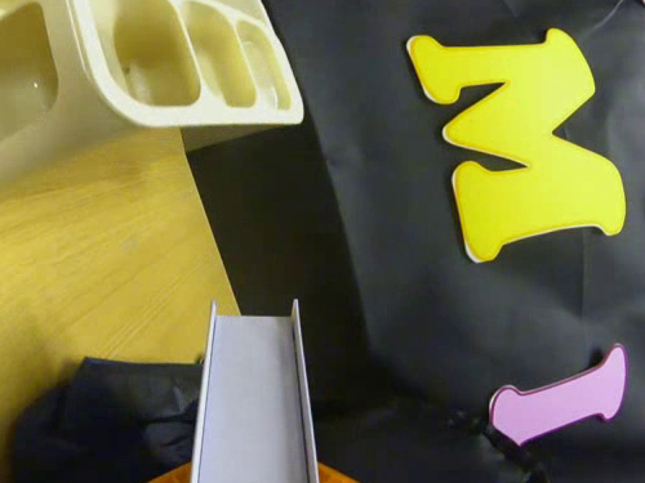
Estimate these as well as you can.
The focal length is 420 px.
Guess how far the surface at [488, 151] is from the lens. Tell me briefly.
It's about 505 millimeters away.
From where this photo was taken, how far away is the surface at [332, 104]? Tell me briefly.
The surface at [332, 104] sits about 490 millimeters away.
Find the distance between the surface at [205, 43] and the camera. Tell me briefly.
Close to 239 millimeters.
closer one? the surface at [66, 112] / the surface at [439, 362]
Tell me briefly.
Going with the surface at [66, 112].
